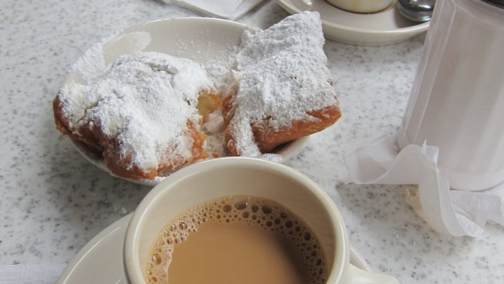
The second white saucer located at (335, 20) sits 52.5 centimeters from the camera.
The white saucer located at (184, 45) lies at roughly 47.5 centimeters from the camera.
